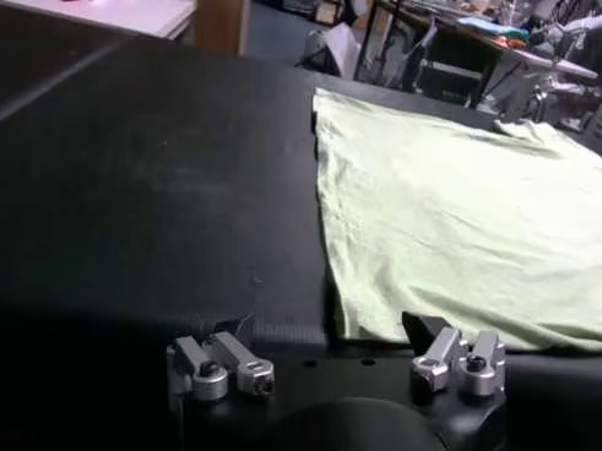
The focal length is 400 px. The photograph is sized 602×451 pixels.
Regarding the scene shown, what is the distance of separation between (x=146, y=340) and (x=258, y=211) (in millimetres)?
143

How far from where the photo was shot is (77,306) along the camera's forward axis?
0.225 m

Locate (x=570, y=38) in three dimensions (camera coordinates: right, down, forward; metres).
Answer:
(1.679, -1.161, 2.428)

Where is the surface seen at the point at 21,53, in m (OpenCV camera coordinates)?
(-0.348, -0.214, 0.510)

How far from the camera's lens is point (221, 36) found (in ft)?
3.700

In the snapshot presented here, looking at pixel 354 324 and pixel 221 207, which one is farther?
pixel 221 207

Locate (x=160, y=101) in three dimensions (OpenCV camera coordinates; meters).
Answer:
(-0.166, -0.147, 0.481)

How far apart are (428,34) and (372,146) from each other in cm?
195.1

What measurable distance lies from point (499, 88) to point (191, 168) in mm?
3651

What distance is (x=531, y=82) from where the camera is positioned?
1.705 m

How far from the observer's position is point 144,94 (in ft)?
1.590

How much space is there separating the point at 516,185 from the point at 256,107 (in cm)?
34.0

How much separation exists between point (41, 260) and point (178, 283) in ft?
0.269

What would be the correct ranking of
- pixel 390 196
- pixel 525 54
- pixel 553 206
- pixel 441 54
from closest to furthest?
pixel 390 196
pixel 553 206
pixel 525 54
pixel 441 54

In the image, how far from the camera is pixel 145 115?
44.0 centimetres

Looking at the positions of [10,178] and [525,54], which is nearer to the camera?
[10,178]

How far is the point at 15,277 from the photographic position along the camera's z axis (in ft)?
0.763

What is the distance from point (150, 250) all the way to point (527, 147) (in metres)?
0.577

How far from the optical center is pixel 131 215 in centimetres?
29.9

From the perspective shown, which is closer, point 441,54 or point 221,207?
point 221,207

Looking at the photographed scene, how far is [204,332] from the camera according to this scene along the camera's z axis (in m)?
0.228

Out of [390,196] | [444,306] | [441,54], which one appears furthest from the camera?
[441,54]

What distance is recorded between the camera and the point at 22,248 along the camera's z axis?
0.251 metres
